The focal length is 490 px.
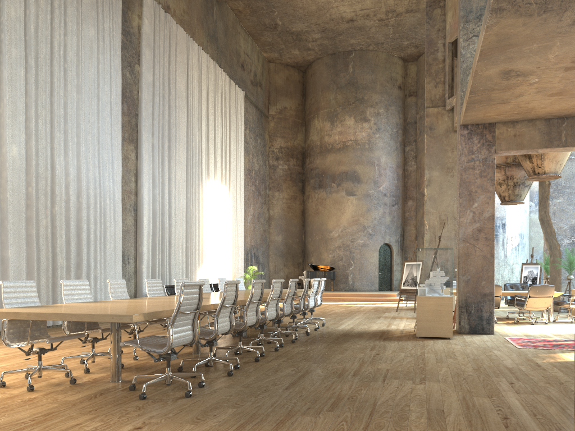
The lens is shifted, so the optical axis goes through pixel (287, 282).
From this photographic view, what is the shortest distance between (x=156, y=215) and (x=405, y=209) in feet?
47.0

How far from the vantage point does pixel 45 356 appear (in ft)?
21.6

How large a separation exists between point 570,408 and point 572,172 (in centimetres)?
1272

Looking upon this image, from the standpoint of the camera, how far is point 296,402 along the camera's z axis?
4.19m

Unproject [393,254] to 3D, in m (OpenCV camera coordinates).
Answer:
(5.06, -1.32, 23.60)

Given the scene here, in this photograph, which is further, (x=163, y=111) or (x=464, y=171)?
(x=163, y=111)

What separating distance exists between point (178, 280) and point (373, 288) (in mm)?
15947

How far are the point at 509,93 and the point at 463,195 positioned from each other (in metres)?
2.04

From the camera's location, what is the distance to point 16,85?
901cm

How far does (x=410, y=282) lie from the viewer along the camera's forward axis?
1452 cm

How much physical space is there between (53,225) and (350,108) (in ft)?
54.7

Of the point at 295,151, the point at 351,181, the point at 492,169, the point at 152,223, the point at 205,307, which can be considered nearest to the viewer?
the point at 205,307

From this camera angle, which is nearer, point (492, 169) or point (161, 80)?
point (492, 169)

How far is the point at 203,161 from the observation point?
16.6 metres

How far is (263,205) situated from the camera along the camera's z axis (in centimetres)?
2344

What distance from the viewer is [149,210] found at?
43.8 feet

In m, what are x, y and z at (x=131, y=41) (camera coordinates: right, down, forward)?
(-4.06, -6.26, 12.81)

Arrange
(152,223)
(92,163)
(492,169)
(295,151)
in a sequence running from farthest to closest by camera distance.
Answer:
(295,151), (152,223), (92,163), (492,169)

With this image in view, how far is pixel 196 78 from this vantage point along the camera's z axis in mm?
16129

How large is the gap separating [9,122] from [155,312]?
6689mm

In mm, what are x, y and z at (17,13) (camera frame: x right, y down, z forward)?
(-4943, -4931, 9040)

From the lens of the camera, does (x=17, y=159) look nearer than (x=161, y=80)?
Yes

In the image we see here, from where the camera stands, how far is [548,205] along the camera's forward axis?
14587mm
